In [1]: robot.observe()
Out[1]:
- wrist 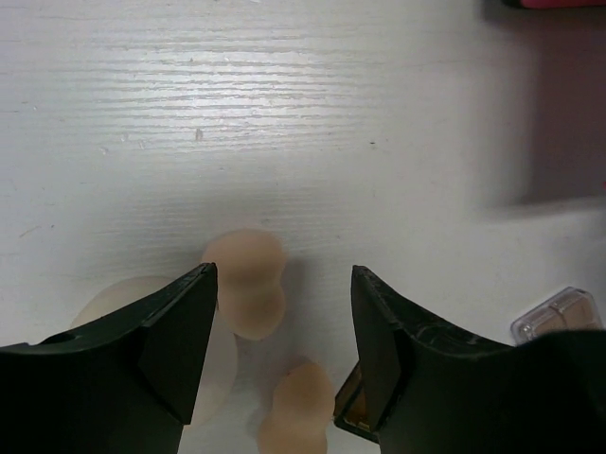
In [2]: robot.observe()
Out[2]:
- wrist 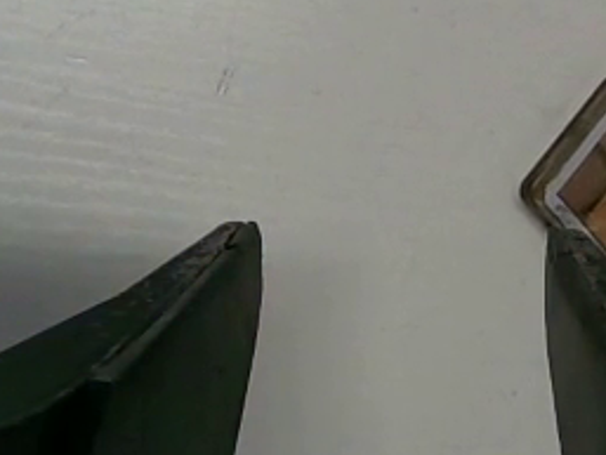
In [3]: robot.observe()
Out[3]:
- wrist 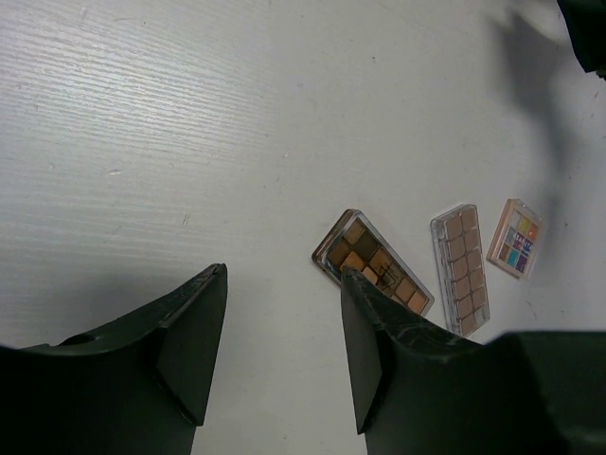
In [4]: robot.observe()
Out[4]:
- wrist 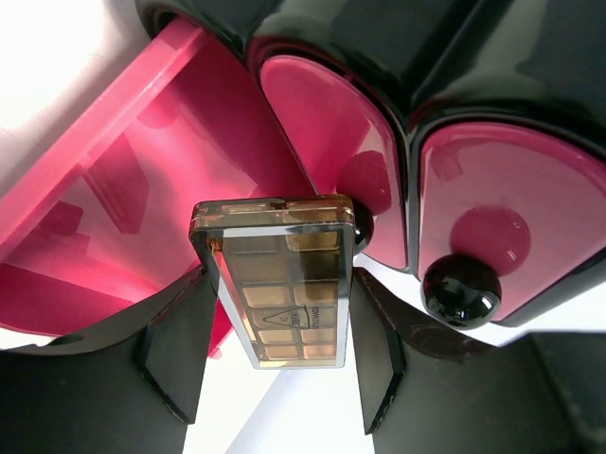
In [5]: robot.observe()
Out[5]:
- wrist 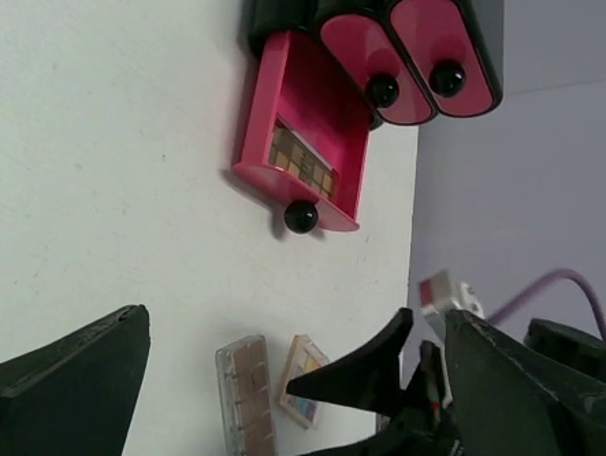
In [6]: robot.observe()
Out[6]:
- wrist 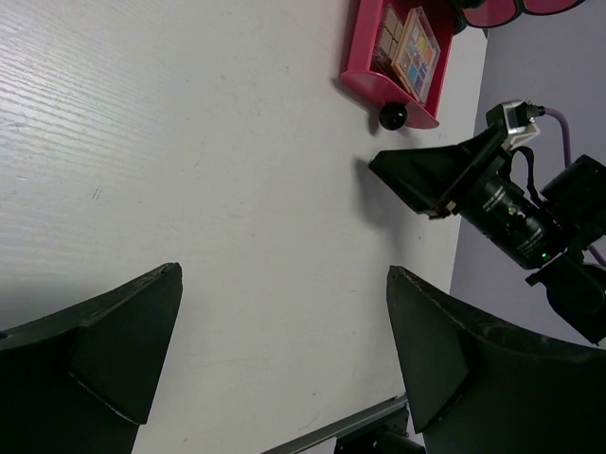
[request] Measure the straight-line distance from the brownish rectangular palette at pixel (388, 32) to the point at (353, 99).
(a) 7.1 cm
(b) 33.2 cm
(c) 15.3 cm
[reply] a
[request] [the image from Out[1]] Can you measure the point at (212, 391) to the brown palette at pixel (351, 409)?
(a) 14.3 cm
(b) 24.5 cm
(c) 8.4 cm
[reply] c
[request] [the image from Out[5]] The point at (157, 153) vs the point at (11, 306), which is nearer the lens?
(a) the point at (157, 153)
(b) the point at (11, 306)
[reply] b
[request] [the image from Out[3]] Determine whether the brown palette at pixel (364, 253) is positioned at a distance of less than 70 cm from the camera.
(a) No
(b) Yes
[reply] b
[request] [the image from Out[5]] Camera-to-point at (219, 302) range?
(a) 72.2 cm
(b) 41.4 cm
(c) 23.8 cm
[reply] b
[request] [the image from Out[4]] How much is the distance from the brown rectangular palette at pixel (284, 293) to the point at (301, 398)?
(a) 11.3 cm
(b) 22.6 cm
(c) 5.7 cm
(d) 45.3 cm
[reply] d
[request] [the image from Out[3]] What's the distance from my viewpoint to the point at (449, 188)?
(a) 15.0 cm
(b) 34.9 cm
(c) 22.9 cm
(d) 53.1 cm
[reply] b
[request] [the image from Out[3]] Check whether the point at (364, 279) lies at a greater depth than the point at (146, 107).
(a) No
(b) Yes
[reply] a
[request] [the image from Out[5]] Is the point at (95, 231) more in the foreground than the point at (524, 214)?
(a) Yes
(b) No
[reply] a
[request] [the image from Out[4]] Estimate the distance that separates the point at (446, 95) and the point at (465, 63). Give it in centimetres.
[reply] 0.8 cm
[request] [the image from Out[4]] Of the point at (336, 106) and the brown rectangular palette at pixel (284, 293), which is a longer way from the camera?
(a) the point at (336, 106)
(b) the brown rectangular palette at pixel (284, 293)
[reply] b
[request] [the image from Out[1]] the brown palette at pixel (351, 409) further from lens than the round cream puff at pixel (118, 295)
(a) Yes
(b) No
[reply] a
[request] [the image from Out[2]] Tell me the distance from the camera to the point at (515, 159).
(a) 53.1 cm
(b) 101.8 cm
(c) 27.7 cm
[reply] c
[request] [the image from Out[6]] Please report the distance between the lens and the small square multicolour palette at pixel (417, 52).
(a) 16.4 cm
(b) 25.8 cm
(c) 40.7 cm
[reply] c
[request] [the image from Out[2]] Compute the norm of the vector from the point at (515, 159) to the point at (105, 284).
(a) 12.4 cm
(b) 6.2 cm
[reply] a
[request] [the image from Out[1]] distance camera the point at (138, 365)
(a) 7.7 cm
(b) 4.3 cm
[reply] a
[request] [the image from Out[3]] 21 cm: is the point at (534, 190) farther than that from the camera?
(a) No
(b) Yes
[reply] b
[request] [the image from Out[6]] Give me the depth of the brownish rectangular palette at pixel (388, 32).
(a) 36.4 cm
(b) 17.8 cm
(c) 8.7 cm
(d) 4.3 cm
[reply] a
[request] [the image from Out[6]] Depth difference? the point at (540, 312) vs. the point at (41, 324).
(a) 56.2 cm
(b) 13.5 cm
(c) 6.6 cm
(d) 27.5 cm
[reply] a
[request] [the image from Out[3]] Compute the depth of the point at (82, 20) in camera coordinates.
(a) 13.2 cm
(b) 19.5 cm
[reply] b
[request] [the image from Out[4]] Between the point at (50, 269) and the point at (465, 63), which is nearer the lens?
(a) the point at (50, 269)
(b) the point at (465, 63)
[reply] b
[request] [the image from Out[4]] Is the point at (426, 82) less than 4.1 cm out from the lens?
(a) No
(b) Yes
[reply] a
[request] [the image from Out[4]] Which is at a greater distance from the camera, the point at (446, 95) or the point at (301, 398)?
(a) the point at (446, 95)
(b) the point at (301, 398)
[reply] b
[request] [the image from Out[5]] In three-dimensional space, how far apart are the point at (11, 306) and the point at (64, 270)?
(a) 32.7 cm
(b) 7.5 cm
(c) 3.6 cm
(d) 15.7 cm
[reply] c
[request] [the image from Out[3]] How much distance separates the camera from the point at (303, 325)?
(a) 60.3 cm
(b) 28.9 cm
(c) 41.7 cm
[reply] b
